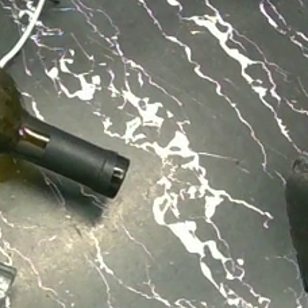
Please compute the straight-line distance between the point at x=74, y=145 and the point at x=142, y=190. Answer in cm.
The distance is about 7.7 cm.
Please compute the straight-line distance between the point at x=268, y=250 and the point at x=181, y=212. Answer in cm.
The distance is about 6.9 cm.
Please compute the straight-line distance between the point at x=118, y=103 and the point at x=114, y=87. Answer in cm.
The distance is about 1.4 cm.
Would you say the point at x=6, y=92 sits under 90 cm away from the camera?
yes
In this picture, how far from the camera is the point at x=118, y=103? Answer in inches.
17.9 in, roughly.
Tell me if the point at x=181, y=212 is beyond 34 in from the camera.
no
